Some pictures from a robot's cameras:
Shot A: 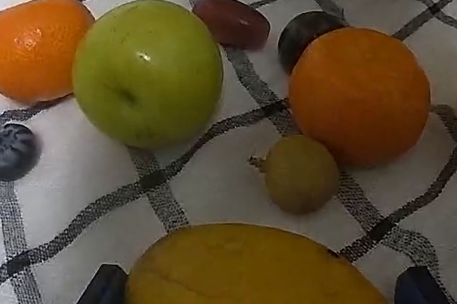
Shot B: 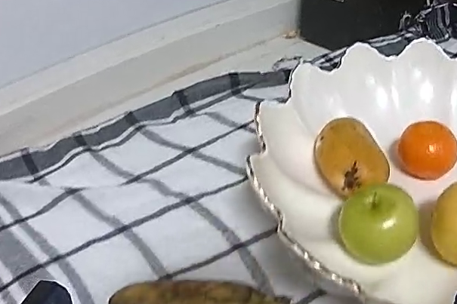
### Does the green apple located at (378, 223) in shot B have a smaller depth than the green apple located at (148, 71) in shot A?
No

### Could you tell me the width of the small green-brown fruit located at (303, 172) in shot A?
Approx. 2.2 centimeters

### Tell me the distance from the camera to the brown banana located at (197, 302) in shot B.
Approx. 24.8 centimeters

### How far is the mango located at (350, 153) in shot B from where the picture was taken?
Approx. 31.1 centimeters

